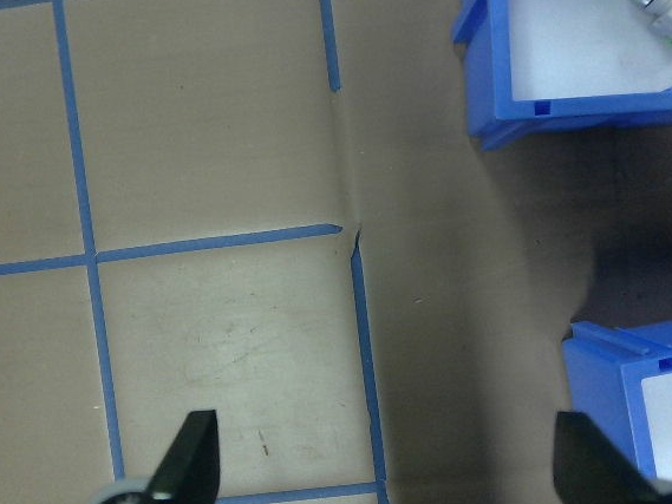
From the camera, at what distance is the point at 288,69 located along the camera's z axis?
1.635 feet

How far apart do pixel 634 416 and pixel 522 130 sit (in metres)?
0.220

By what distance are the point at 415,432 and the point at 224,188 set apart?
28.4 cm

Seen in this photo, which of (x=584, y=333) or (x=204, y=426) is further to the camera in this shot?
(x=584, y=333)

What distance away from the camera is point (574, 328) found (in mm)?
489

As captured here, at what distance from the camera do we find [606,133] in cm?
48.7

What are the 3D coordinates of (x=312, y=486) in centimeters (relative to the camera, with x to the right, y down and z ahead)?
(-2.2, 21.7, 50.5)

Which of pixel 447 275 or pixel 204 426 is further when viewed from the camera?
pixel 447 275

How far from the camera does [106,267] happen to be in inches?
20.06

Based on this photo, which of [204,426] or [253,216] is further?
[253,216]

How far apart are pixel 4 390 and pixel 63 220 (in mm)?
172

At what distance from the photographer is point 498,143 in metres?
0.474

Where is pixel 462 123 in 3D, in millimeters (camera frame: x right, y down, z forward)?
(114, -116, 492)

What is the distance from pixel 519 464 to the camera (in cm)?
49.6

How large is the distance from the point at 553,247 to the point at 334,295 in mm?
201

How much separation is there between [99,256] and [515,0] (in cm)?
43.8

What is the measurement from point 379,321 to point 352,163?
14.6cm

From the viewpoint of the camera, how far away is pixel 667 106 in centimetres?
37.0

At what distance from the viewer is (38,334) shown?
51.4 cm

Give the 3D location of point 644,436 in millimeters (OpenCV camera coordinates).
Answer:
(208, 125, 371)

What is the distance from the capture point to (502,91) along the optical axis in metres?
0.369
